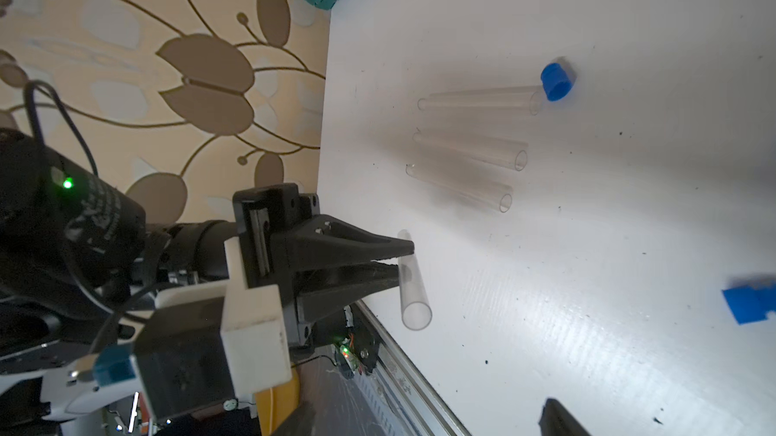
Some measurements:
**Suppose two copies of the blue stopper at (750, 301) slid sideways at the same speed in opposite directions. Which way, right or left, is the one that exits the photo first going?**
right

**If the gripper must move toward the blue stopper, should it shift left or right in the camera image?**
right

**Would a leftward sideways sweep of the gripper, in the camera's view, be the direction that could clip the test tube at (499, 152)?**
no

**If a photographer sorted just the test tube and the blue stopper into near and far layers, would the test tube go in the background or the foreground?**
the background

